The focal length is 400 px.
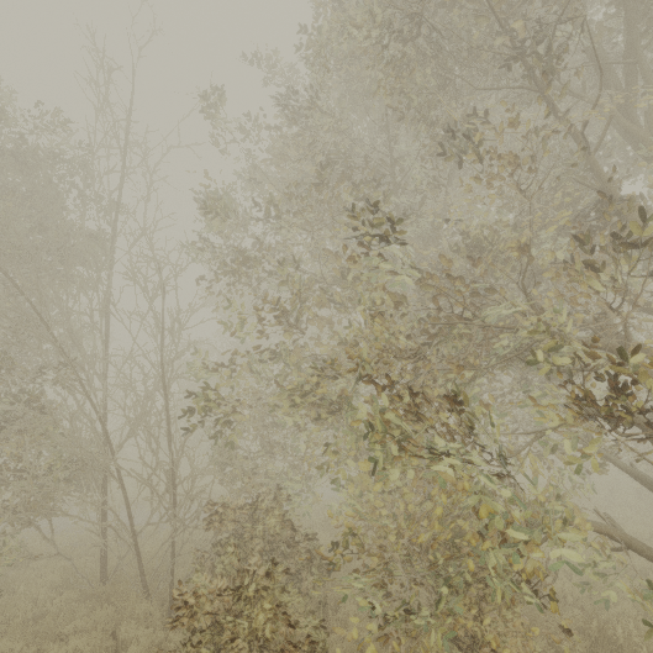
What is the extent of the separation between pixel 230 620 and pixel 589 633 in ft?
21.7

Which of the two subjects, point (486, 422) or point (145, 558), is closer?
point (486, 422)

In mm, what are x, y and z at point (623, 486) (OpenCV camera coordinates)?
(12448, 6743, 16342)

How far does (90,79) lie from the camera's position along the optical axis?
1011cm

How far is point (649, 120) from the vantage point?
635cm

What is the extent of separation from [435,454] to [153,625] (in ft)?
26.1

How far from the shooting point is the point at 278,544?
8.59 meters

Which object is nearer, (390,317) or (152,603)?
(390,317)

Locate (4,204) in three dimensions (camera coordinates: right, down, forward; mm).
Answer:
(-6730, -2536, 8331)

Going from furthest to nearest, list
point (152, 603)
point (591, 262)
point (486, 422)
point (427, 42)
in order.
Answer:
point (152, 603) → point (427, 42) → point (486, 422) → point (591, 262)

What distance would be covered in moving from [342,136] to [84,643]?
457 inches

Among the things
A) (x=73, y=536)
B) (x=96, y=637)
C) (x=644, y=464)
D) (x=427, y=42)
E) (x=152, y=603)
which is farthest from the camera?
(x=644, y=464)

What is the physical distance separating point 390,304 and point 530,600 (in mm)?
3360

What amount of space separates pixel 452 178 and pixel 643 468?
13757mm

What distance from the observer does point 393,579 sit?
6.35 metres

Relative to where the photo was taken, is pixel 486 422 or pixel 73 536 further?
pixel 73 536

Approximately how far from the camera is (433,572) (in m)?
6.04

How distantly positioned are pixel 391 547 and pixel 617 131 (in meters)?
8.50

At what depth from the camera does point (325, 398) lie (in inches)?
270

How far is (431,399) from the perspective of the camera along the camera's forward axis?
5.18 meters

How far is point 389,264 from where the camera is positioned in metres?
4.13

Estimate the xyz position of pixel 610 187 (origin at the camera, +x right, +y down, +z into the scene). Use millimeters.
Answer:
(4448, -2170, 6224)

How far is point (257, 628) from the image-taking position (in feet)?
16.0
